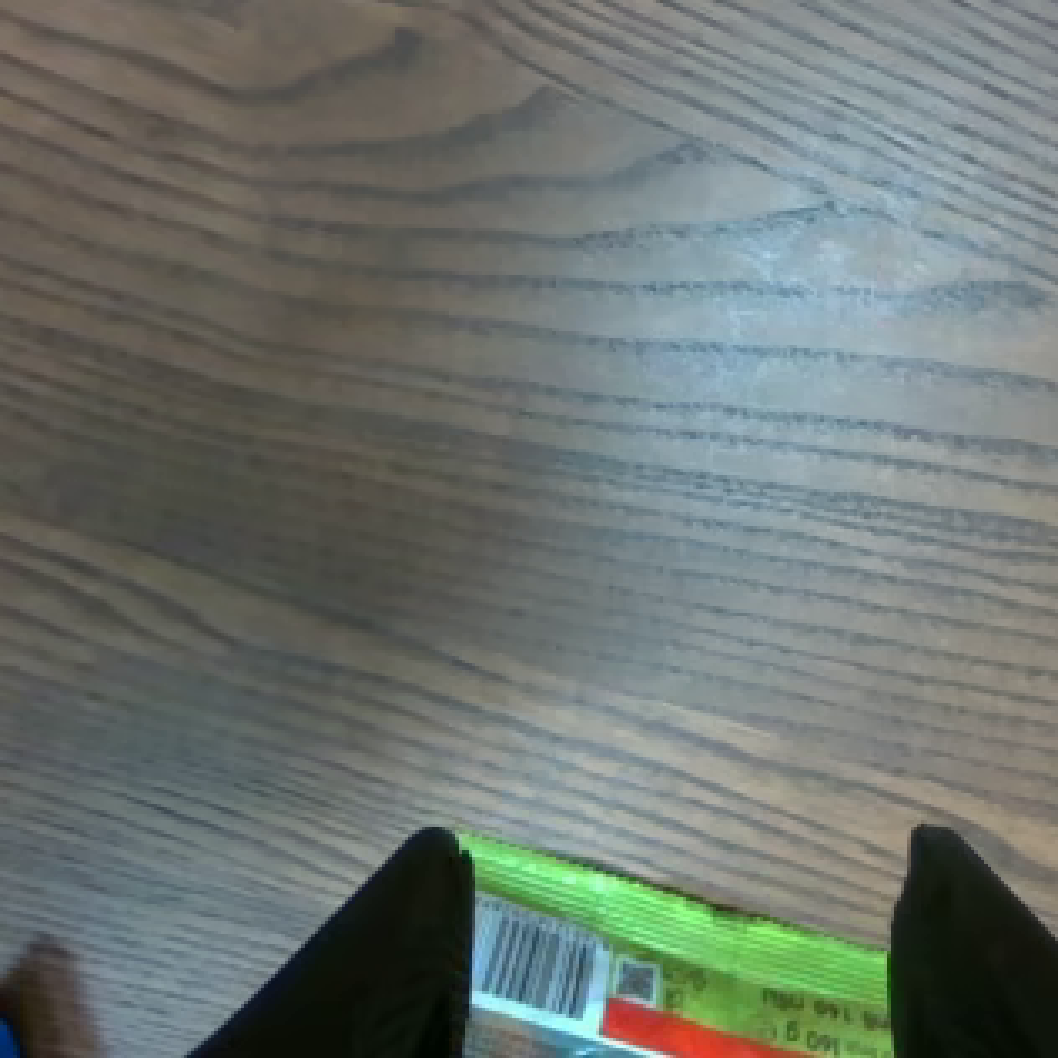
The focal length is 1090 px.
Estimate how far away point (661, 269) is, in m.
0.234
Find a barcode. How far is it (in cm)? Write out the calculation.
Pixel: (540, 959)
Edge pixels: (526, 1006), (546, 918)
Span in pixels = sqrt((546 - 526)**2 + (1006 - 918)**2) = 90 px
Actual span ~ 1.9 cm
Depth = focal length * actual span / span in pixels = 1090 * 1.9 / 90 = 23.0 cm
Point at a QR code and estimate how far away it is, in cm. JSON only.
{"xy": [637, 972], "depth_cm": 24.7}
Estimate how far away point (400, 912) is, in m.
0.077
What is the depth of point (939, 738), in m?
0.264
